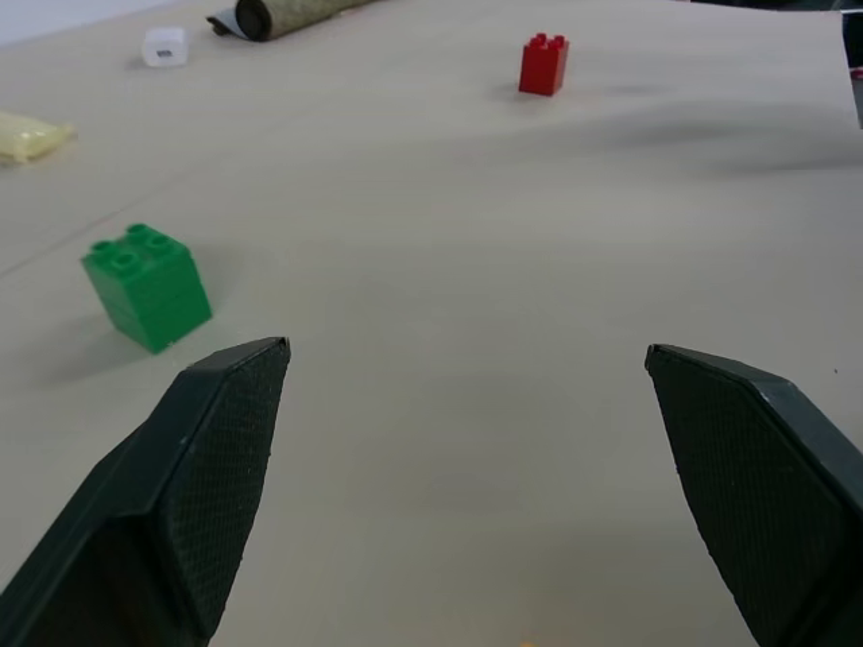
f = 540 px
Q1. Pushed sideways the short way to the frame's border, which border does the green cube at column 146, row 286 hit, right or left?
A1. left

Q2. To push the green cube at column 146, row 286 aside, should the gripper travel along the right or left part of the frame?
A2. left

